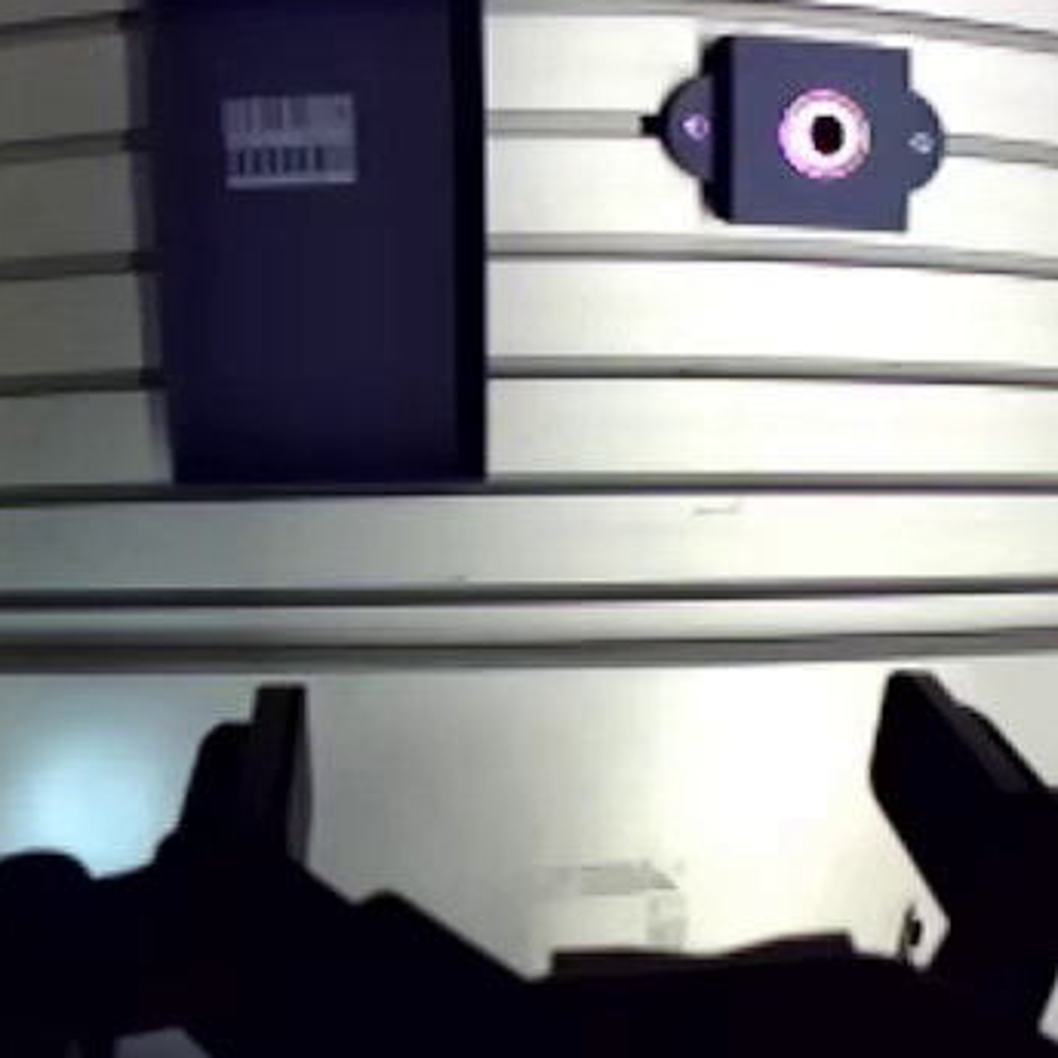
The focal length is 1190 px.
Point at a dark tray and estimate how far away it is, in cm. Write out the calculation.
Location: (321, 318)
Endpoints: (152, 233), (484, 233)
Span in the image = 484 - 152 = 332 px
True span ~ 12.7 cm
Depth = focal length * true span / span in the image = 1190 * 12.7 / 332 = 45.5 cm
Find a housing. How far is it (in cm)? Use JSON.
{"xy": [751, 155], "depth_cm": 41.4}
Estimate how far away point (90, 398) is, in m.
0.485
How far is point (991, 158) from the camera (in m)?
0.432
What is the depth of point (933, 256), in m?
0.453
